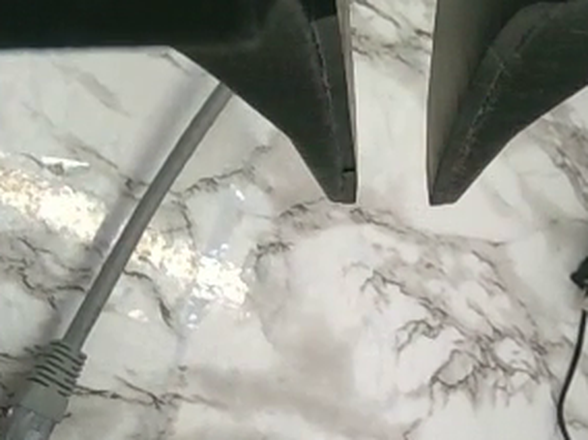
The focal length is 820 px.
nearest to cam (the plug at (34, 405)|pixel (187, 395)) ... plug at (34, 405)
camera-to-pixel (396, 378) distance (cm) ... 33
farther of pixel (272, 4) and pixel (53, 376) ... pixel (53, 376)
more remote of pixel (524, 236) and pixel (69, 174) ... pixel (524, 236)
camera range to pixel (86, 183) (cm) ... 27
